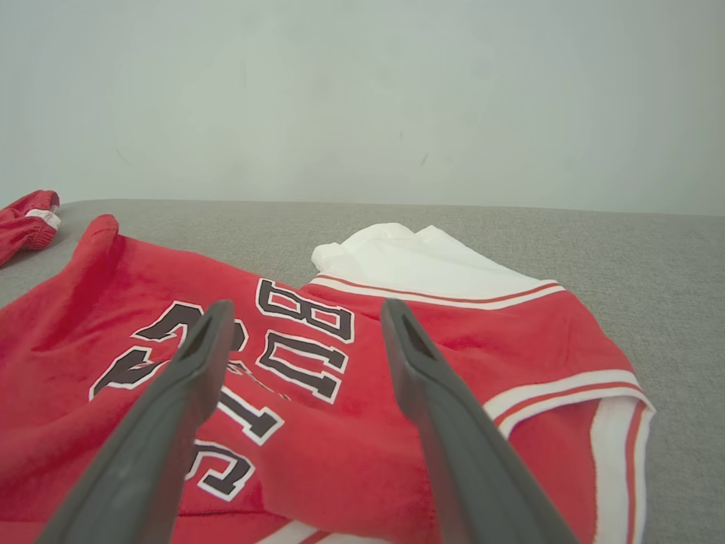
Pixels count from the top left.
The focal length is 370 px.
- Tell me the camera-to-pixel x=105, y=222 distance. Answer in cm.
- Approximately 29.5cm.
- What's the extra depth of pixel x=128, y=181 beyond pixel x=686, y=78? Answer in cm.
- Approximately 26.3cm.
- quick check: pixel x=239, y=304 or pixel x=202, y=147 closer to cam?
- Pixel x=239, y=304.
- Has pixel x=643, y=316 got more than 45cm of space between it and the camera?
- No.
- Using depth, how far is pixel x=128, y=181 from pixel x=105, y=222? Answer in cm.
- Approximately 47.5cm.
